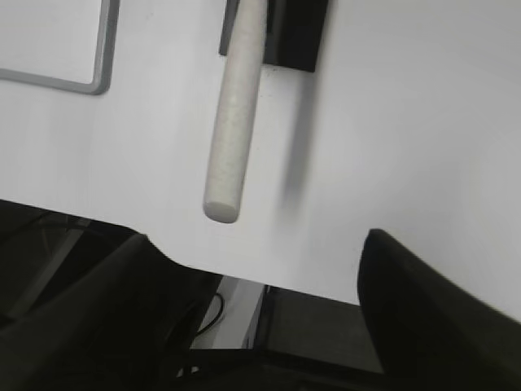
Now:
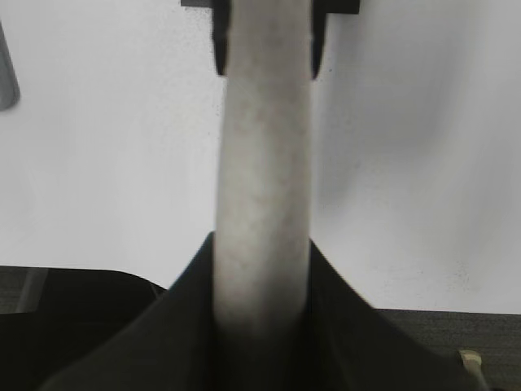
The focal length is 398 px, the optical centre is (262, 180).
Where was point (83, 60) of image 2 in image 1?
[158, 72]
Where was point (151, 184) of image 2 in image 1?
[174, 161]
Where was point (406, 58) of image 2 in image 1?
[344, 100]
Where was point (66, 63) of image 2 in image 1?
[148, 72]
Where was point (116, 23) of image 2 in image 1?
[184, 54]
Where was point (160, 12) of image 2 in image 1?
[210, 53]
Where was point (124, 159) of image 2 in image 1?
[162, 139]
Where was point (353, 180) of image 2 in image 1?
[309, 178]
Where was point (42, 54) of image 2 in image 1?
[136, 65]
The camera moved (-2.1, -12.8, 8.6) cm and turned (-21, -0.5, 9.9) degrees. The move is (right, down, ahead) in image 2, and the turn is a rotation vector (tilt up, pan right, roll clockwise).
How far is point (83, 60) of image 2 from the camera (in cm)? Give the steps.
Same point in image 1: (158, 72)
Lens distortion: small
With the camera's turn undone = (158, 72) rotated by (21, 0.5, -9.9) degrees = (109, -84)
Disparity in y = -84 - 60 = -144 px
Pixels from centre = -84 - 180 = -264 px
Depth = (focal length * move down - pixels from centre * move ahead) / disparity = (398 * (-12.8) - (-264) * 8.6) / (-144) = (-5094.4 - (-2270.4)) / (-144) = -2824 / (-144) = 19.6 cm
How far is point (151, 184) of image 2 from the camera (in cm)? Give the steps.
Same point in image 1: (174, 161)
Lens distortion: small
With the camera's turn undone = (174, 161) rotated by (21, 0.5, -9.9) degrees = (155, 23)
Disparity in y = 23 - 184 = -161 px
Pixels from centre = 23 - 180 = -157 px
Depth = (focal length * move down - pixels from centre * move ahead) / disparity = (398 * (-12.8) - (-157) * 8.6) / (-161) = (-5094.4 - (-1350.2)) / (-161) = -3744.2 / (-161) = 23.3 cm
